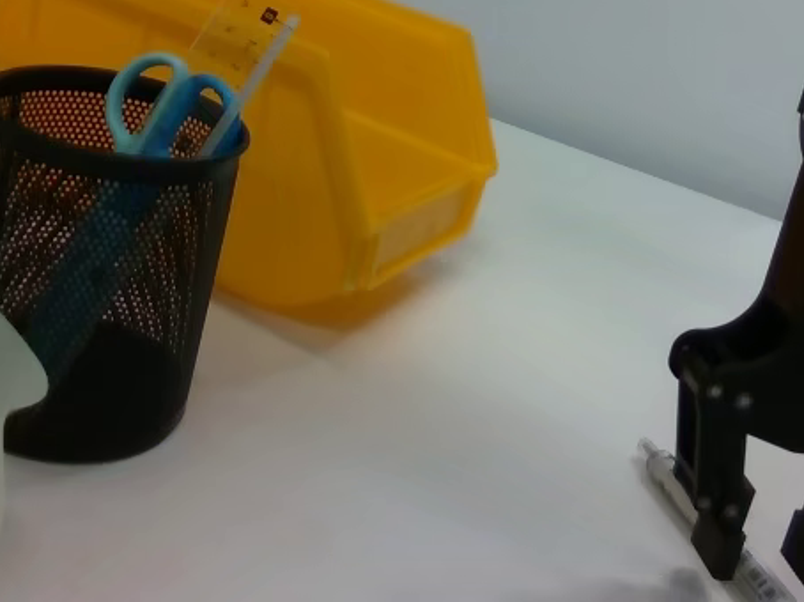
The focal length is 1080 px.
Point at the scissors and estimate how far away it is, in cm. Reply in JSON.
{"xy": [183, 89], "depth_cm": 35.6}
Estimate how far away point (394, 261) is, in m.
0.465
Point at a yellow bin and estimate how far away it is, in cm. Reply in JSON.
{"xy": [383, 62], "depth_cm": 54.4}
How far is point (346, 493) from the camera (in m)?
0.361
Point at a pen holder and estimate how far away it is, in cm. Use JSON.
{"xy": [92, 243], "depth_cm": 31.7}
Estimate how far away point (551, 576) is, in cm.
34.8
